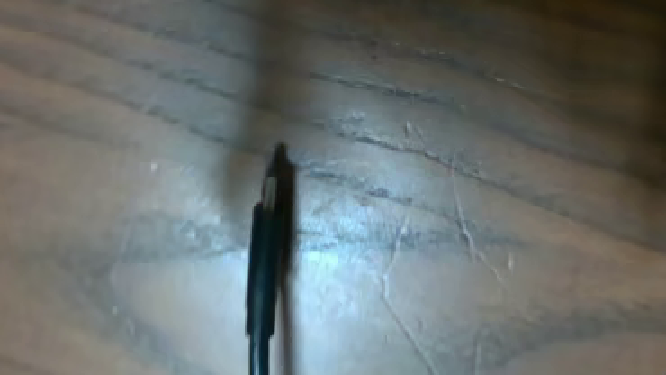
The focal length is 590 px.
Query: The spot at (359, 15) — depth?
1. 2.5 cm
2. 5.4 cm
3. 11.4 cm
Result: 3. 11.4 cm
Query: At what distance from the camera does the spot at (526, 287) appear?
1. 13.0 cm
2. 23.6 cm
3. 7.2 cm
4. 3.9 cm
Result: 1. 13.0 cm
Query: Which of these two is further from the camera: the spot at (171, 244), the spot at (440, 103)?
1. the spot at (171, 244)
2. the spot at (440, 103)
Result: 1. the spot at (171, 244)
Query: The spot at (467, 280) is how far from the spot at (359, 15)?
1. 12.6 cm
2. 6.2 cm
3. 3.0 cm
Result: 2. 6.2 cm
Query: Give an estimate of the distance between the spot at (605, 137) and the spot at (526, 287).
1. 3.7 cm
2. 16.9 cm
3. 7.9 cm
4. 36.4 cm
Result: 1. 3.7 cm
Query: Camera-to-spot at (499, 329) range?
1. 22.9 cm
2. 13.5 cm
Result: 2. 13.5 cm
